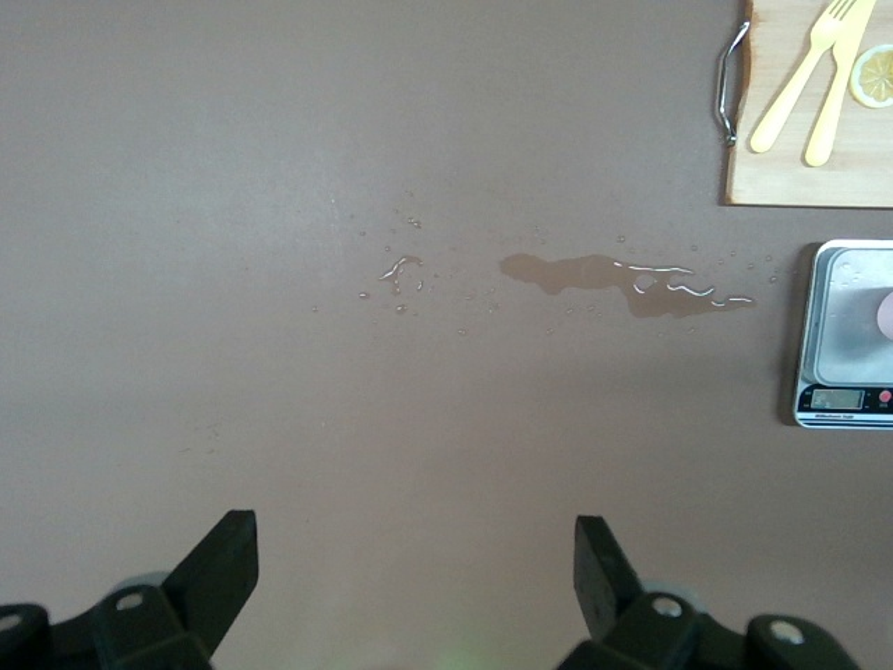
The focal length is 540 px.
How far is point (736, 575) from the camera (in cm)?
64.8
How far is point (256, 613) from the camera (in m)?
0.676
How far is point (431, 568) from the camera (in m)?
0.657
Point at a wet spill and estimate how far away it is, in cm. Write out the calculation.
Pixel: (628, 275)
Opposite edges: (499, 267), (750, 307)
Apparent size = √((750 − 499)² + (307 − 267)²) = 254 px
Actual size ≈ 27.8 cm
Depth = focal length × actual size / apparent size = 540 × 27.8 / 254 = 59.1 cm
